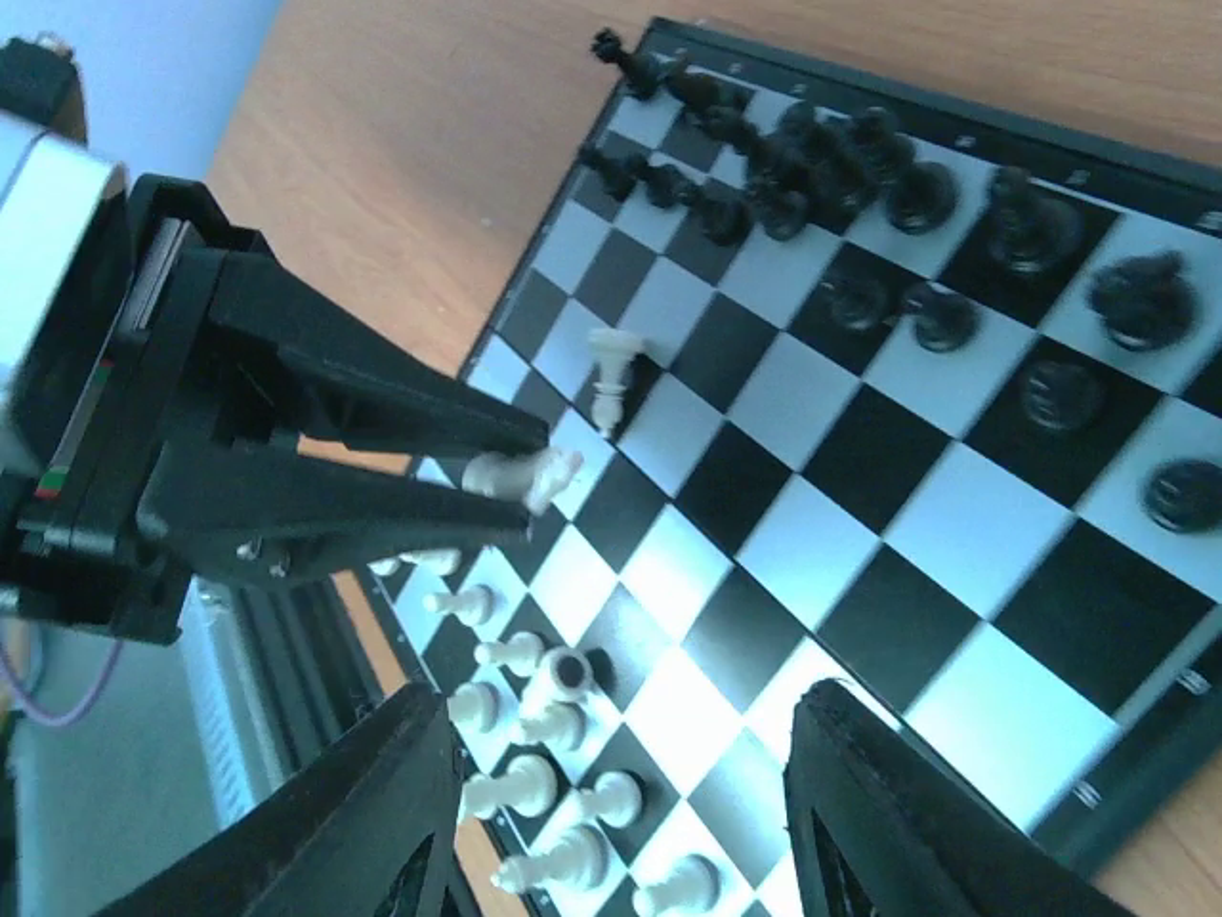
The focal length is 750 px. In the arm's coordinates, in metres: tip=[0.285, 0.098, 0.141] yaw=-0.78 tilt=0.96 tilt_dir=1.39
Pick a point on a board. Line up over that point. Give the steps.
Board: pixel (816, 501)
Where the gripper would land: (920, 706)
Error right in the picture ≈ -0.023 m
Error up in the picture ≈ 0.055 m
Picture right, in the arm's axes = (cos(yaw), sin(yaw)) = (cos(-0.78), sin(-0.78)) = (0.711, -0.703)
Picture up, in the arm's axes = (-sin(yaw), cos(yaw)) = (0.703, 0.711)
Move = error right × picture right + error up × picture up = -0.023 × (0.711, -0.703) + 0.055 × (0.703, 0.711) = (0.022, 0.055) m
Goal = tip + move = (0.285, 0.098) + (0.022, 0.055) = (0.307, 0.153) m
Length of the move = √(0.022² + 0.055²) = 0.059 m
Already lined up (within 0.02 m)? 0.059 ≥ 0.02, so no
